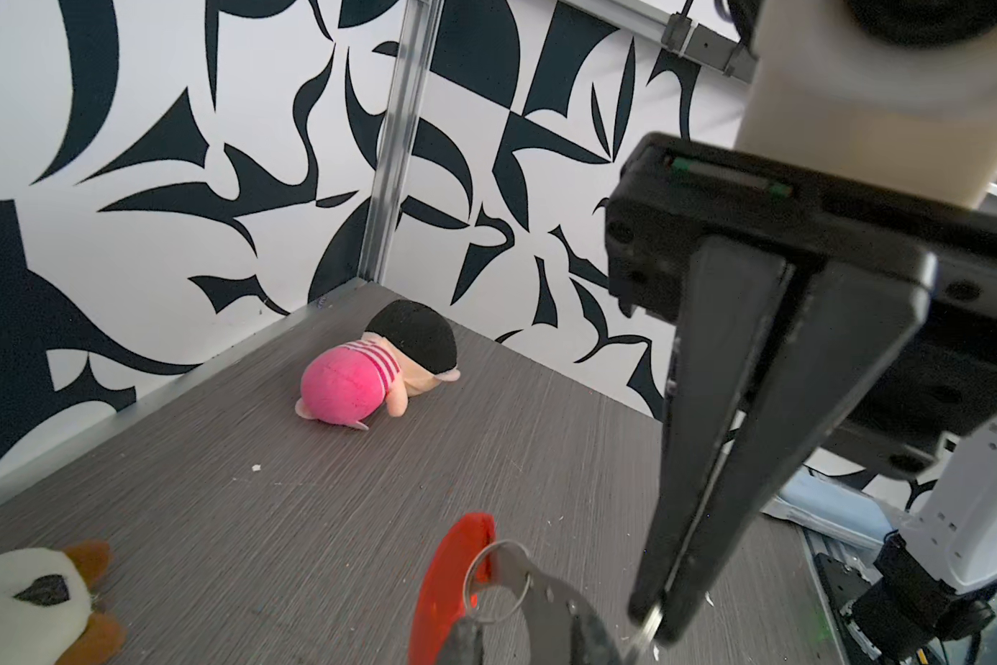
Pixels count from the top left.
(1) Suppose a hand presses on the camera-view right side of the brown-and-white plush seen at column 14, row 627 and shoves it sideways; will the brown-and-white plush seen at column 14, row 627 go toward the gripper or away from the gripper?
Solution: away from the gripper
(2) In this photo, which edge of the brown-and-white plush seen at column 14, row 627 faces toward the pink plush doll seen at column 388, row 366: right or left?
Solution: right
(3) Sideways bump of the pink plush doll seen at column 388, row 366 with the gripper: trailing edge is left or right, camera view?
Solution: right
(4) Suppose scene points in front of the lens get negative z values. Which object's z is the maximum of the two, the pink plush doll seen at column 388, row 366 or the brown-and-white plush seen at column 14, row 627?
Solution: the brown-and-white plush
